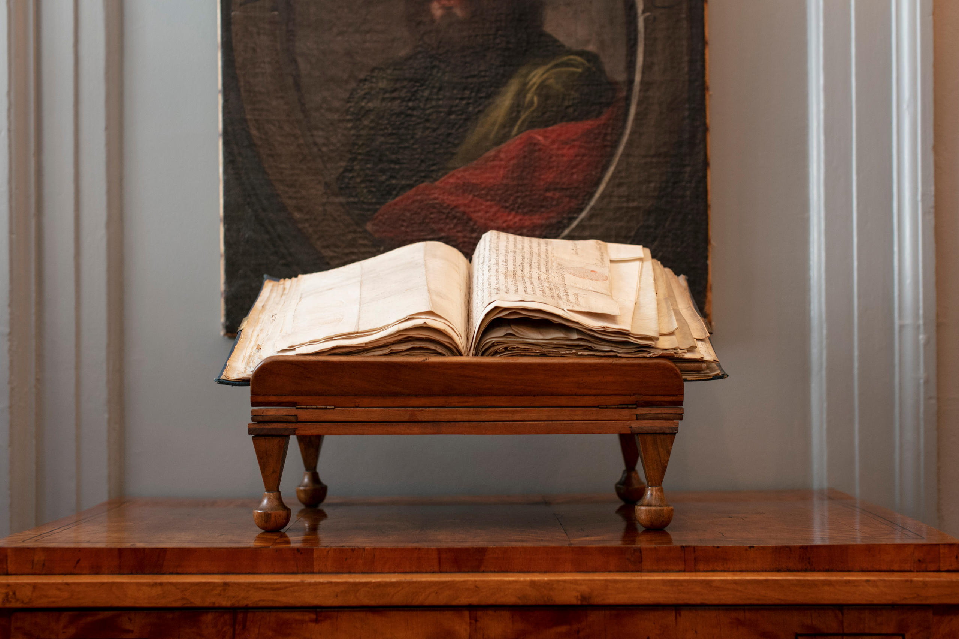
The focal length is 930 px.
1. From end to end, how long is the open book located at (481, 308)?
45.6 cm
2. How long is the bulbous wooden foot located at (654, 474) at its longest point?
9.5 cm
3. Estimate the physical length of the wooden book stand from the picture.
41.4 cm
4. How far does the wooden book stand lie from the point of view of this shot?
89.2 cm
5. distance camera the open book located at (481, 308)
91.3 cm
6. Please give distance of the bulbous wooden foot located at (654, 474) from the open book located at (481, 308).
23.4 cm
